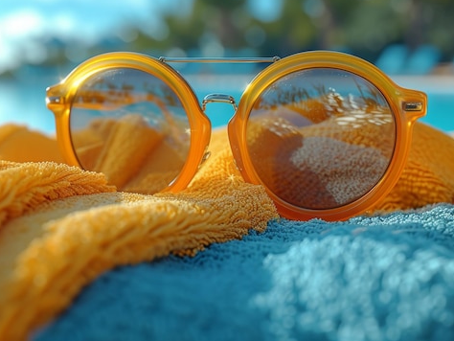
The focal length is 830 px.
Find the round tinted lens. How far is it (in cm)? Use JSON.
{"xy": [321, 137], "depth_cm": 30.3}
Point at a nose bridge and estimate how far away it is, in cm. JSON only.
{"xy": [218, 100], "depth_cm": 31.8}
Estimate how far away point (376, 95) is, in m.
0.301
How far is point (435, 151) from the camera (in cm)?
31.5
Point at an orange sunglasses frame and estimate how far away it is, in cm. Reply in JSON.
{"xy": [236, 128], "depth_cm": 30.6}
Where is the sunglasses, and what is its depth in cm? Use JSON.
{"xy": [270, 128], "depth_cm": 30.9}
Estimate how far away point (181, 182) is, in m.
0.312
